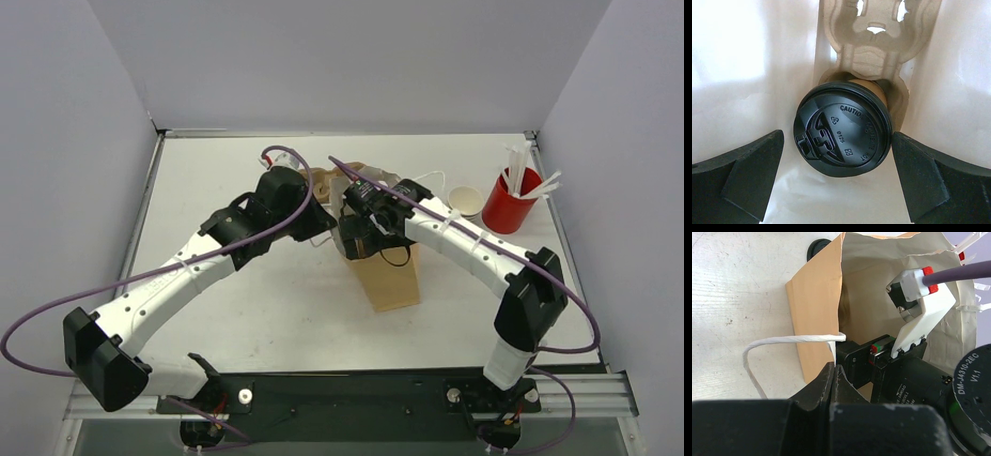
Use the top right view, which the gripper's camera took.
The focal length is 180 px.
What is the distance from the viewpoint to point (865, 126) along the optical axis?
0.123 m

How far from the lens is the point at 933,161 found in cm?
8.4

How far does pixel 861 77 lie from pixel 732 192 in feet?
0.415

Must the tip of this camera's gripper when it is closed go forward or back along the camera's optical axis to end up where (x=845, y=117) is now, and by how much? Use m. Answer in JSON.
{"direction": "back", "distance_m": 0.026}

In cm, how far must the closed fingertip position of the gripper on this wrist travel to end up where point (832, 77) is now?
5.5

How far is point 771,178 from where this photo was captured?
123mm

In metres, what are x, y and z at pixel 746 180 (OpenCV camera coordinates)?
(-0.047, 0.034, 0.090)

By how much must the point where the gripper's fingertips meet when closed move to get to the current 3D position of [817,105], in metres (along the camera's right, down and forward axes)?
(-0.013, -0.023, -0.026)

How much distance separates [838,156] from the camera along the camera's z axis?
130 mm

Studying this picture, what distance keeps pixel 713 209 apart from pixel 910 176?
0.099m

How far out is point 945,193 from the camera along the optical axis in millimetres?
74

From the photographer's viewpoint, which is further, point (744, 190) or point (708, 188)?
point (744, 190)

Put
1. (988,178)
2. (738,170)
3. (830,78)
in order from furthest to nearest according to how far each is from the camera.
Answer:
1. (830,78)
2. (738,170)
3. (988,178)

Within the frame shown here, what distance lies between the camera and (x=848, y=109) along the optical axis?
0.121 metres

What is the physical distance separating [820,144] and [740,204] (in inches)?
2.35

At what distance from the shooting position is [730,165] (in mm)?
78

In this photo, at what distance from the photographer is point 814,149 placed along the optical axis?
5.19 inches

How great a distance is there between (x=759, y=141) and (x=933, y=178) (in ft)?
0.320

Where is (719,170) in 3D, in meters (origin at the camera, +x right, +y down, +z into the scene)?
(-0.047, 0.023, 0.070)

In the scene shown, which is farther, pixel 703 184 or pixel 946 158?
pixel 946 158

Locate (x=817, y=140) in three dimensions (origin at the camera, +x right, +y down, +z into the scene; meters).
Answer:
(-0.017, 0.020, 0.130)

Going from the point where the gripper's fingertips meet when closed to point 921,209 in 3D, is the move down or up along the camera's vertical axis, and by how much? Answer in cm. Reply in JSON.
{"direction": "down", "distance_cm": 3.3}

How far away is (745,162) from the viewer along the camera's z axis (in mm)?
89

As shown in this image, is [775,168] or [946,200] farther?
[775,168]

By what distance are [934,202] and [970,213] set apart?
0.019 meters

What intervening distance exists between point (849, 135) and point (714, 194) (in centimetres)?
8.0

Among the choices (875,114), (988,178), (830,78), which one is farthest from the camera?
(830,78)
